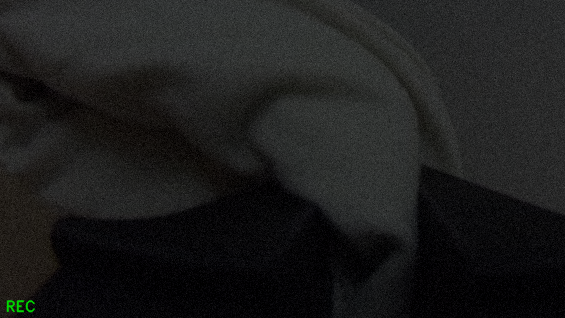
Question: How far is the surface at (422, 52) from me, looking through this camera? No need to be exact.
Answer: Approx. 13 inches.

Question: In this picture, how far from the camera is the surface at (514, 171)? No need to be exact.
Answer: Approx. 14 inches.

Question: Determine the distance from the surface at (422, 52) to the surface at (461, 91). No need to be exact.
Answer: Approx. 2 inches.

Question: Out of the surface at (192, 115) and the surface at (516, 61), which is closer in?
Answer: The surface at (192, 115).

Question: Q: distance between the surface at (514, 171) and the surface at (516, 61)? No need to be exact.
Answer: Approx. 4 inches.

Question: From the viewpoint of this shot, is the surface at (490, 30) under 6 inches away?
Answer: No.

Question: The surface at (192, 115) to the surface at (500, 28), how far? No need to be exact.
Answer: Approx. 12 inches.

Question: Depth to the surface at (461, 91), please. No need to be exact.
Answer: Approx. 14 inches.

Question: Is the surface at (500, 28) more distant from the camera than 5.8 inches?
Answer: Yes.

